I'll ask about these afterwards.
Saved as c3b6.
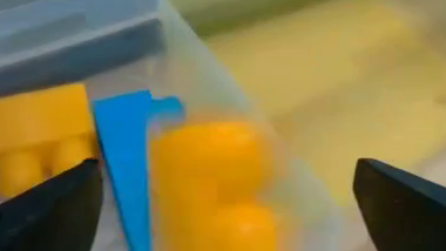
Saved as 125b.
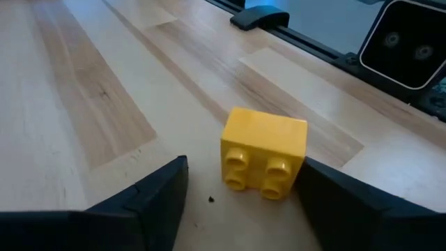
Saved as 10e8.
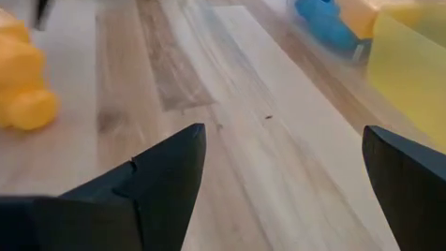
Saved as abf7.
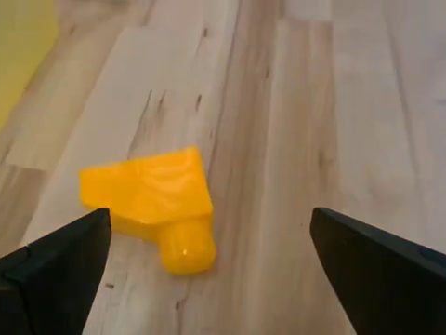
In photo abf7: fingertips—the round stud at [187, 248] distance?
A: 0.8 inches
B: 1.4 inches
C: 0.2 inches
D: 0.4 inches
B
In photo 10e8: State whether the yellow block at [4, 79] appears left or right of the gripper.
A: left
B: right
A
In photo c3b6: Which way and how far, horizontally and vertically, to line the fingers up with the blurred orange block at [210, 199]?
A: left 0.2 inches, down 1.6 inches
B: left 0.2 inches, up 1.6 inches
A
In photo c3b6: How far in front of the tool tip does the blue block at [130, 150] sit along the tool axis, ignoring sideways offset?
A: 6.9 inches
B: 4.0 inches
B
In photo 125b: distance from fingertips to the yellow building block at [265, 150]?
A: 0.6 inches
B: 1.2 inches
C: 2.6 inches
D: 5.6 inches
B
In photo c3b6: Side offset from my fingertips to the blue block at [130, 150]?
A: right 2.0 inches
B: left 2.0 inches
B
